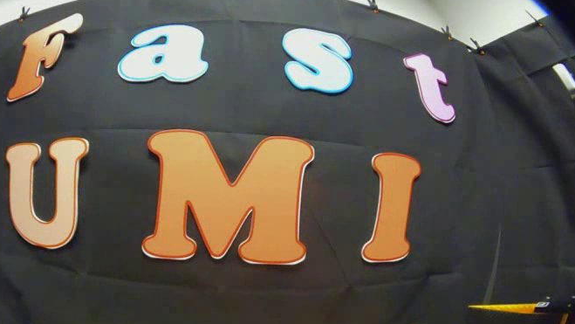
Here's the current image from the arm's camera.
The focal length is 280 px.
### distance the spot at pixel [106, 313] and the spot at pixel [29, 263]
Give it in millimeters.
I get 247 mm.

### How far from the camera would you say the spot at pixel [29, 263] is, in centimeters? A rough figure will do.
39 cm, roughly.

